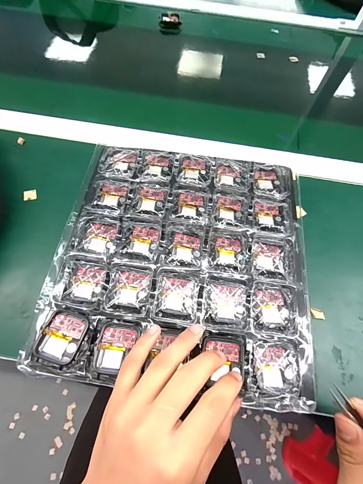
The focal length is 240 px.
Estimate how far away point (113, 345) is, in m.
0.217
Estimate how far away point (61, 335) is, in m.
0.219
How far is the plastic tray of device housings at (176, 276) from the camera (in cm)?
27.3
